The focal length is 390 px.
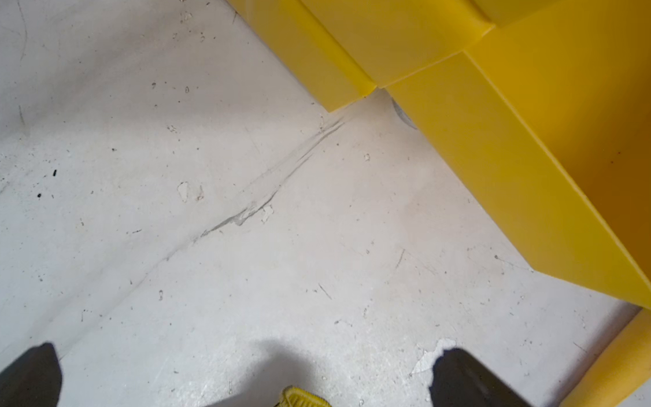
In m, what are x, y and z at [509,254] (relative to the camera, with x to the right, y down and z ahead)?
(0.122, 0.030, 0.307)

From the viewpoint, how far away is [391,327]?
28.4 cm

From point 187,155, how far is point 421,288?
0.18 metres

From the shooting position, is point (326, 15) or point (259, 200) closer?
point (326, 15)

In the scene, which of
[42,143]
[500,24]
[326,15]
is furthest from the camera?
[42,143]

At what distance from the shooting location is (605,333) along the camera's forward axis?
0.33 meters

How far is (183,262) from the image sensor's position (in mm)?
240

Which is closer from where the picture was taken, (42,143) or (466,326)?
(42,143)

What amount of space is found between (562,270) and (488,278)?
0.11 meters

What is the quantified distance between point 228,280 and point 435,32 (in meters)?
0.18

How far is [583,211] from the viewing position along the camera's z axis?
15.3cm

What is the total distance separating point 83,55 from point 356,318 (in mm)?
238

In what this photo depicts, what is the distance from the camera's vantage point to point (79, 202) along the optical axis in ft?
0.72

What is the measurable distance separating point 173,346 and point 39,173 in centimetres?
13.0

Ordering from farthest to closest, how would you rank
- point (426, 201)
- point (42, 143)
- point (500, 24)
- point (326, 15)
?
point (426, 201) → point (42, 143) → point (326, 15) → point (500, 24)

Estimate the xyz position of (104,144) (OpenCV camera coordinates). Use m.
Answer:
(-0.138, -0.034, 0.221)

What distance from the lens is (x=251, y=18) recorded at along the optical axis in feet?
0.73

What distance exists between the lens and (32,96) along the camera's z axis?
0.21m

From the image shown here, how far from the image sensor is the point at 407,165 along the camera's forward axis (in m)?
0.28

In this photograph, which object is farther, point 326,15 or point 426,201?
point 426,201

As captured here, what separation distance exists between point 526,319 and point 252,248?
0.20 m

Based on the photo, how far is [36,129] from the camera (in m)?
0.21

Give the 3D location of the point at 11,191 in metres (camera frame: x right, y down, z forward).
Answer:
(-0.191, -0.006, 0.207)
